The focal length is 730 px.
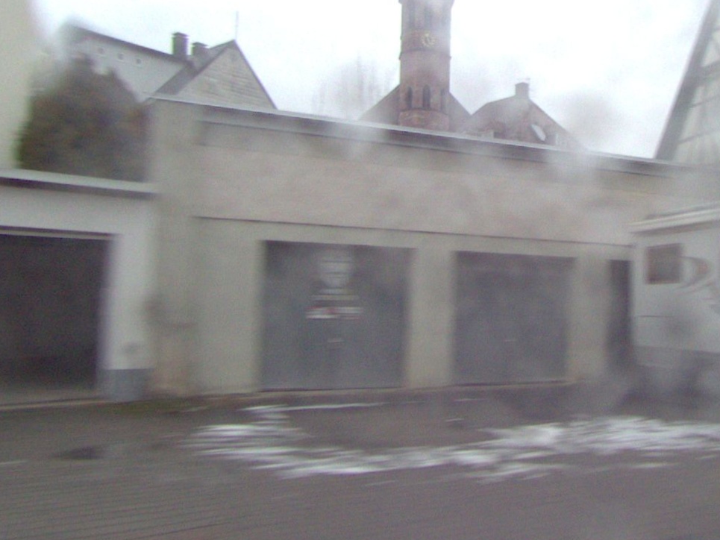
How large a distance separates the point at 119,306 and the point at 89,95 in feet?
25.9

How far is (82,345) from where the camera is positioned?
1574 centimetres

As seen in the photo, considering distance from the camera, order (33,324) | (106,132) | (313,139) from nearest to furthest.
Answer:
(313,139) → (33,324) → (106,132)

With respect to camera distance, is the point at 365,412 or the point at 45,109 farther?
the point at 45,109

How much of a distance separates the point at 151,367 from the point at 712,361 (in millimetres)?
7846

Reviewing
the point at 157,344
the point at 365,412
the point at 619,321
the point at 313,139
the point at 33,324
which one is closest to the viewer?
the point at 365,412

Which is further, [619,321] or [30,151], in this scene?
[30,151]

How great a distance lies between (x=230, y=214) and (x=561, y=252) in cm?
552

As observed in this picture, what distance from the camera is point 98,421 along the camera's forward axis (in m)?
8.75

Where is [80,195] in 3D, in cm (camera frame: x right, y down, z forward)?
(-342, -90, 1006)

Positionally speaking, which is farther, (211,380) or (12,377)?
(12,377)

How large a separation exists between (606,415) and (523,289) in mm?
4366

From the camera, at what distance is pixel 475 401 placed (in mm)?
10320

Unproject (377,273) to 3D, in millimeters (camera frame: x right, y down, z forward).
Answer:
(303, 51, 11827)

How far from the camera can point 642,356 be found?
11721mm

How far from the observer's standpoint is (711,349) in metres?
10.1

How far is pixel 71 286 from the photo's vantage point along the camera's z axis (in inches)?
625

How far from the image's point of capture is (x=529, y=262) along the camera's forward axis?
12584mm

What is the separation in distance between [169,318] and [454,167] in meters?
4.85

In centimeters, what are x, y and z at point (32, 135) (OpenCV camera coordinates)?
(-647, -260, 1640)

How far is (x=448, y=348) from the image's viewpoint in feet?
39.2

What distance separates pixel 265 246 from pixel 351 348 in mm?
1982

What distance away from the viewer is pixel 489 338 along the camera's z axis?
40.5ft
